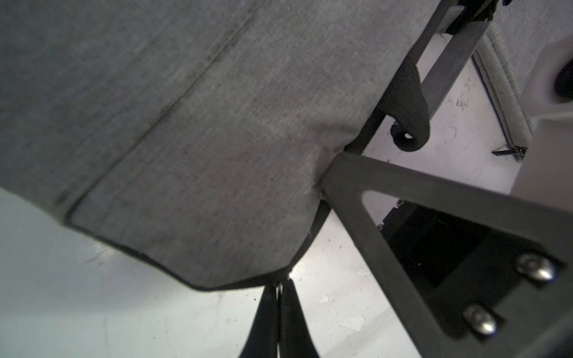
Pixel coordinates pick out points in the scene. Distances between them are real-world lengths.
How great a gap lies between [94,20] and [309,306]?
18.8cm

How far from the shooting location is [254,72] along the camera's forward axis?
7.7 cm

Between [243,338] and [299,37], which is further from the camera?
[243,338]

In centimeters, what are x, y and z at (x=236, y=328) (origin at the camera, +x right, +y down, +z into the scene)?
(-3.1, 9.5, 13.4)

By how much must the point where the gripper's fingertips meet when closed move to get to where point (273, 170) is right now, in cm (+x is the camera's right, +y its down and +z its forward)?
(-0.4, -5.3, -1.3)

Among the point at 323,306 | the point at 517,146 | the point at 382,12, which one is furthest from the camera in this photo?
the point at 517,146

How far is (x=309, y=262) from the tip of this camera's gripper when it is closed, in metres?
0.06

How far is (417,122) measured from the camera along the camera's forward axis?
10.6 cm

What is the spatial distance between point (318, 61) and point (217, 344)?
164 millimetres

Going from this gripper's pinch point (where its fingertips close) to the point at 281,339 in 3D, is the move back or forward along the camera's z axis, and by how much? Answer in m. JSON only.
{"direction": "back", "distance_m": 0.033}

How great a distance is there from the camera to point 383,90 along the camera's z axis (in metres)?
0.09

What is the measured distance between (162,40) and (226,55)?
2.1 cm

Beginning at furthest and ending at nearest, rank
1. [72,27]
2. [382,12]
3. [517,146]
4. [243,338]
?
[517,146] → [243,338] → [382,12] → [72,27]

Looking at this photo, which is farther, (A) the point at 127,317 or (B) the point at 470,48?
(B) the point at 470,48

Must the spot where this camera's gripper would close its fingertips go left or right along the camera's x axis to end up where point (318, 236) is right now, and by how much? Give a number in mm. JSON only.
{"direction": "right", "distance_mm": 27}

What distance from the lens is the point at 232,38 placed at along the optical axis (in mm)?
74

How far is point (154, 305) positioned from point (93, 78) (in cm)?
10.9

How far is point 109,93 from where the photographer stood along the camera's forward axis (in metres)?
0.07

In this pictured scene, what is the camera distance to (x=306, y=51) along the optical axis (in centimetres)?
8.3

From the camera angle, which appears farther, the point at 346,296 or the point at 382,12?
the point at 346,296

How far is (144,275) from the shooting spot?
0.11m

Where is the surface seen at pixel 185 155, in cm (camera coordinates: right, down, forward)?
(-3.5, -0.7, 7.3)

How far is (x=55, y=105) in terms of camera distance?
0.06 m

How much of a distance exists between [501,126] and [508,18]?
13.0cm

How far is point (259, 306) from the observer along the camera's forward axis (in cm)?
7.4

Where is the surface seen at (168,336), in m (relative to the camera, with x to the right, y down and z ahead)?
(-0.067, 0.088, 0.117)

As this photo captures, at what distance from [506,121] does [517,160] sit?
0.09 metres
